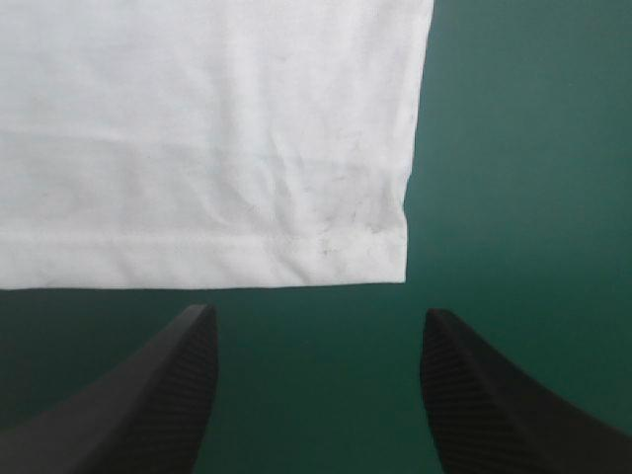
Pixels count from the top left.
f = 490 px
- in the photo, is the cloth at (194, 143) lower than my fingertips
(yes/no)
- No.
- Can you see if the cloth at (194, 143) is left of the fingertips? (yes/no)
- Yes.
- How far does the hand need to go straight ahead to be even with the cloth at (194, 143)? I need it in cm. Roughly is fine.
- 8 cm.
